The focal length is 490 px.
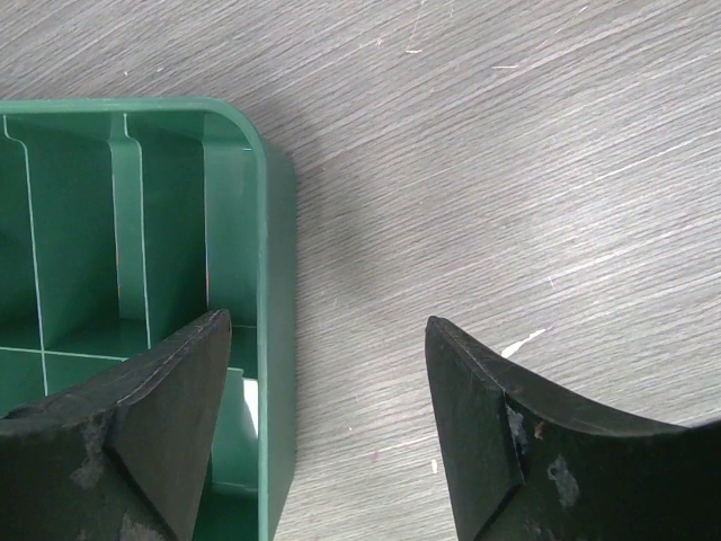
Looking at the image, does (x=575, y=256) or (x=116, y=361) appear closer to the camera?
(x=116, y=361)

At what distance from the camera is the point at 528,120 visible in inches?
10.08

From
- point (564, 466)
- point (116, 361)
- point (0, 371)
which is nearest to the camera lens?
point (564, 466)

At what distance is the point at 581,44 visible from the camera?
0.814 ft

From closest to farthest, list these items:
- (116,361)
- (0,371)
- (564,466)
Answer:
1. (564,466)
2. (116,361)
3. (0,371)

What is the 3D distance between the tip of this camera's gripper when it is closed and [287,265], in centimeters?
10.6

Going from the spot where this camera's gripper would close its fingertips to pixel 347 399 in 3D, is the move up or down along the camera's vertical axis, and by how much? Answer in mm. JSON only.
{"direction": "down", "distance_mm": 60}

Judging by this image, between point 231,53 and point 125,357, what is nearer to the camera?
point 125,357

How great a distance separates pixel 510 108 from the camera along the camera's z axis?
25.6cm

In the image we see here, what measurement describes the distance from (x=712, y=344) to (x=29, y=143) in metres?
0.356

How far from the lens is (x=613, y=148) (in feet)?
0.831

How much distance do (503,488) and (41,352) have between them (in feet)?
0.779

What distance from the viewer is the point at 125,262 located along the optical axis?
11.57 inches

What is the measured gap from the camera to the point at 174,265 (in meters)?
0.249

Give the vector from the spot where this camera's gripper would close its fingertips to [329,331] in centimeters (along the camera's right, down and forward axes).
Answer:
(-0.7, 1.9, 13.7)

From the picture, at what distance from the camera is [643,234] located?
0.846ft

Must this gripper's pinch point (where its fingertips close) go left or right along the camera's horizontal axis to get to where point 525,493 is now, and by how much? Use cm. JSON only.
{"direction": "right", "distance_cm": 3.6}

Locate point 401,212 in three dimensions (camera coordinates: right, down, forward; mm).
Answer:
(22, -32, 271)

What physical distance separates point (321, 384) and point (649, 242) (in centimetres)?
19.4

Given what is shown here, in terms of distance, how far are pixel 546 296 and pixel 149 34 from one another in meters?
0.268

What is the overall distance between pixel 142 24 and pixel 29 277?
0.544ft

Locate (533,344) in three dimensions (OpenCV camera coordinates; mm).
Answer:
(95, 41, 273)

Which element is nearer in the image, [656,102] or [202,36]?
[656,102]

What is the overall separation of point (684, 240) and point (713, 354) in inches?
2.46

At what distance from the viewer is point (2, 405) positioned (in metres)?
0.257

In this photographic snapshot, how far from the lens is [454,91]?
10.17 inches

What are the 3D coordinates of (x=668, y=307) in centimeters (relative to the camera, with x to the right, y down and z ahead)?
(16.1, 1.9, 26.2)
